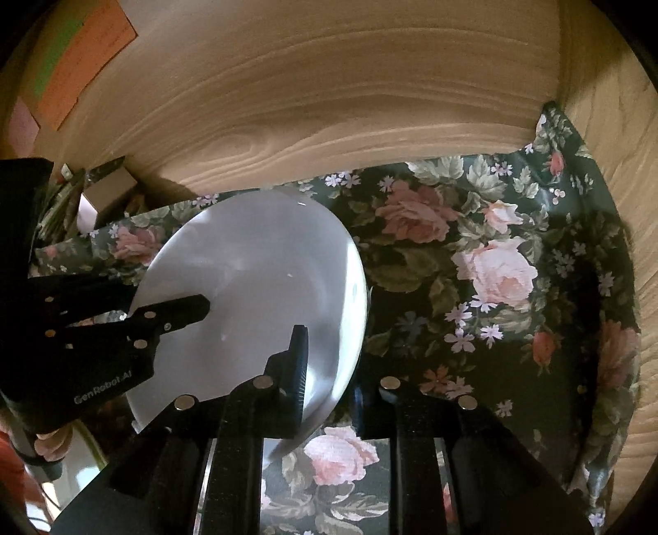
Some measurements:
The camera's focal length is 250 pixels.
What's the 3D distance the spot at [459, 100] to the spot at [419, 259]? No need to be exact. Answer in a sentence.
The spot at [459, 100] and the spot at [419, 259] sit about 13 cm from each other.
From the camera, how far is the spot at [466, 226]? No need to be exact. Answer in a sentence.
The range from the camera to the spot at [466, 226] is 16 cm.
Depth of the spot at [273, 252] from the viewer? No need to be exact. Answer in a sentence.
From the viewpoint of this photo, the spot at [273, 252] is 15 cm away.
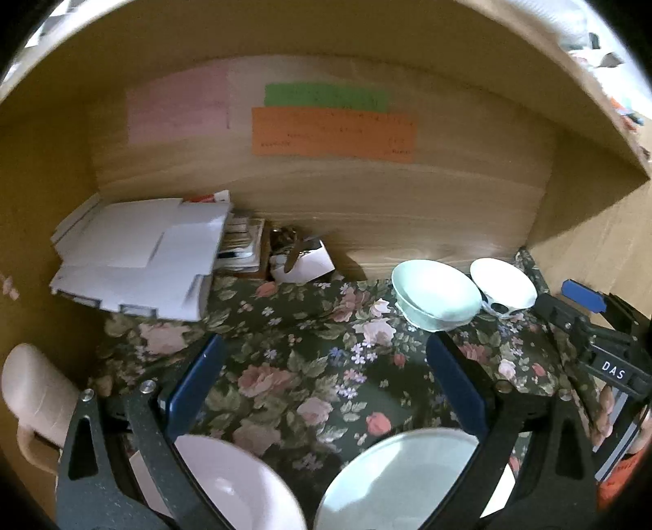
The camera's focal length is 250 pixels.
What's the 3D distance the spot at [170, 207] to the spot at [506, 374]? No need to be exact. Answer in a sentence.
The spot at [170, 207] and the spot at [506, 374] sit about 49 cm from each other.
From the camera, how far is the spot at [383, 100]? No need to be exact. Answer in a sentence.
The range from the camera to the spot at [383, 100] is 25 cm.
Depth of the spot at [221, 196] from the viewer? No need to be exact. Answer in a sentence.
From the viewpoint of this photo, the spot at [221, 196] is 30 cm away.
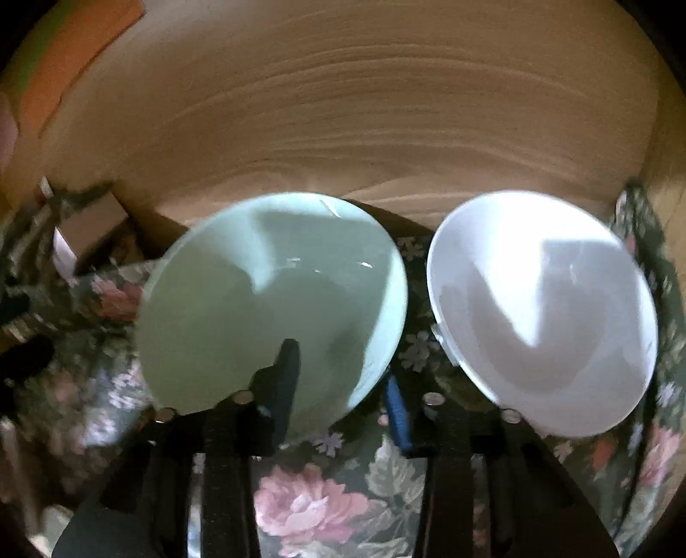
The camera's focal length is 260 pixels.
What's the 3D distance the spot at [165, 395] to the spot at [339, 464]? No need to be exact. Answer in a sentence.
The spot at [165, 395] and the spot at [339, 464] sit about 9 cm from each other.
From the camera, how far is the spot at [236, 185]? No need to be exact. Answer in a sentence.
The range from the camera to the spot at [236, 185] is 16 cm.
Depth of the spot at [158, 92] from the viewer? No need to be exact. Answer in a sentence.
From the viewpoint of this photo, the spot at [158, 92] is 10 cm away.
